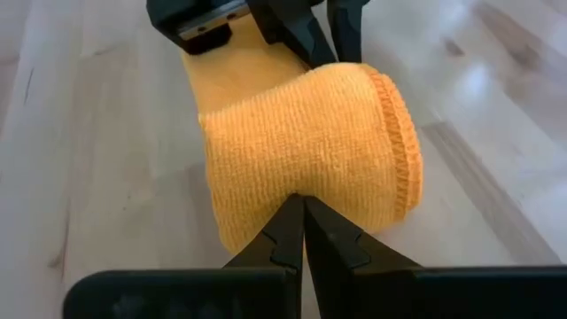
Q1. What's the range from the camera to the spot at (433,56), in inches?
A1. 7.9

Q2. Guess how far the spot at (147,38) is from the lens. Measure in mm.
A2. 227

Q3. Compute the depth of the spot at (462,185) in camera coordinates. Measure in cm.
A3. 15.0

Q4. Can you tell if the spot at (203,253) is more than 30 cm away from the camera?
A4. No

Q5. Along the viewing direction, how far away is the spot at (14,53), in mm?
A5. 225

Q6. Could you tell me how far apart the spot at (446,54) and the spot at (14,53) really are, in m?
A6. 0.327

